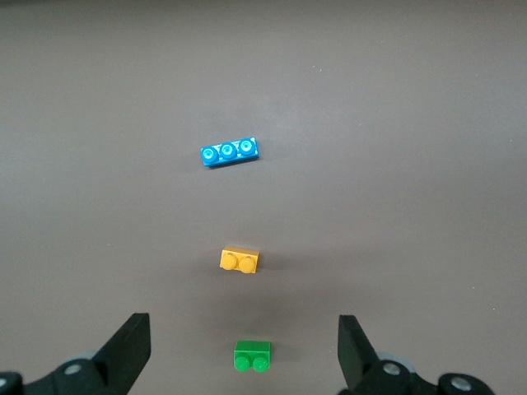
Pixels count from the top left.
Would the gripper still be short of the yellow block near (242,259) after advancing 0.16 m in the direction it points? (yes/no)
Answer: Yes.
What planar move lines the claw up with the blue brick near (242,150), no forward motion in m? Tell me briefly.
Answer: 0.030 m left and 0.114 m up.
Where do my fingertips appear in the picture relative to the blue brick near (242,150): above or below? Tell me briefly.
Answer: In the picture, the fingertips are below the blue brick near (242,150).
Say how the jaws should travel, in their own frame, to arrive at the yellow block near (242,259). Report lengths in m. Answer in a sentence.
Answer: You'd move 0.030 m left, 0.069 m down and 0.370 m forward.
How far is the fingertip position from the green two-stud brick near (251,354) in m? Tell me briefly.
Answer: 0.442 m.
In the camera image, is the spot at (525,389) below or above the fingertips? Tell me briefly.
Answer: The spot at (525,389) appears below the fingertips in the camera image.
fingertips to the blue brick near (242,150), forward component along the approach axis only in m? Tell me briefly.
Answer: Approx. 0.381 m.
